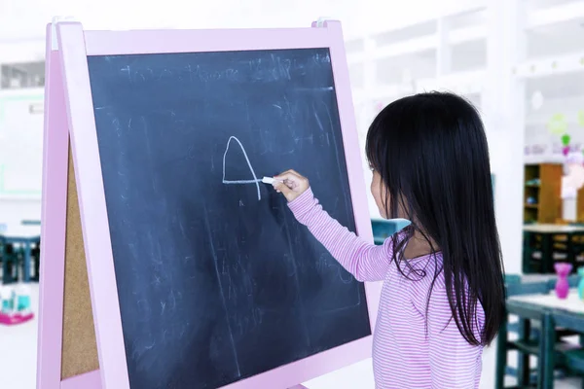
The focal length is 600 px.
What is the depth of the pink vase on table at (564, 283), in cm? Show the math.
Edge pixels: (563, 262), (563, 299)
True size ~ 22.3 cm
Size in pixels = 299 - 262 = 37 px
Distance = focal length * true size / size in pixels = 600 * 22.3 / 37 = 361.6 cm
